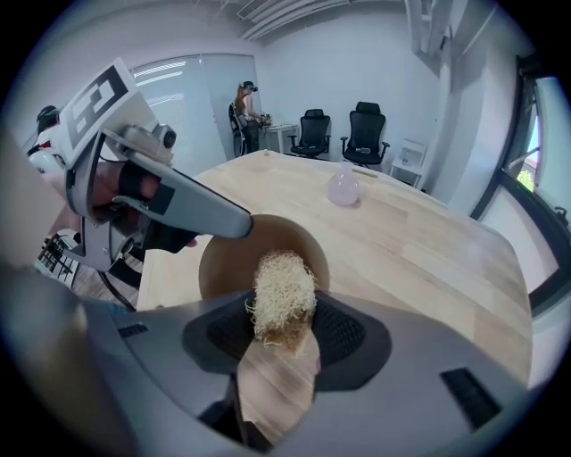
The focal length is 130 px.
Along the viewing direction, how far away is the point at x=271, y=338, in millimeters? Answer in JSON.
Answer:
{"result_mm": 75}
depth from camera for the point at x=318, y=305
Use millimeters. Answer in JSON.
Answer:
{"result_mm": 78}
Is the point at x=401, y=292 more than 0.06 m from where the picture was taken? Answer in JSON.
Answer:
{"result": true}
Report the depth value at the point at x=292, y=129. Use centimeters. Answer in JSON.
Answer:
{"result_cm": 227.3}
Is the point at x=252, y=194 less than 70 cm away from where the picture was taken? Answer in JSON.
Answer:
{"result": true}
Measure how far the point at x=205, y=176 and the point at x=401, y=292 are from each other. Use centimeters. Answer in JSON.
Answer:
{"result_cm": 82.7}
